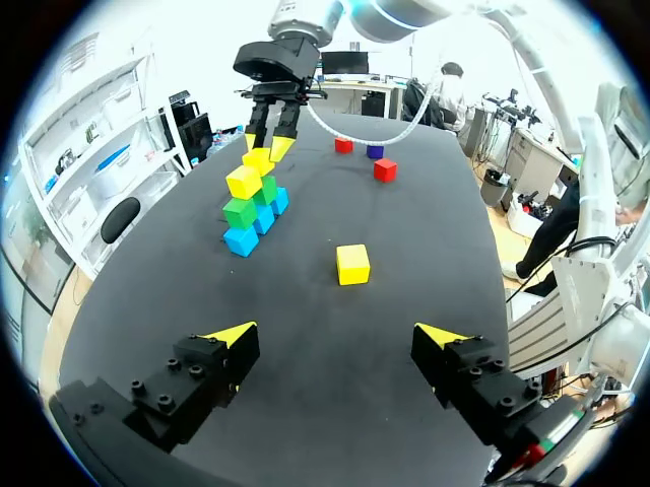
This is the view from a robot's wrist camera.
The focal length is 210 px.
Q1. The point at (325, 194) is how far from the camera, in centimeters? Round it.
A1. 34 centimeters

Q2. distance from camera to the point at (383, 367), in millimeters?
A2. 168 millimeters

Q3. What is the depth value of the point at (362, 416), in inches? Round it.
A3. 5 inches

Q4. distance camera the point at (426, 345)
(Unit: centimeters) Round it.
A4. 9 centimeters

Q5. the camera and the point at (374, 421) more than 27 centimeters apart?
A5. no

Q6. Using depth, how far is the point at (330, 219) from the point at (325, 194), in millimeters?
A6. 64 millimeters

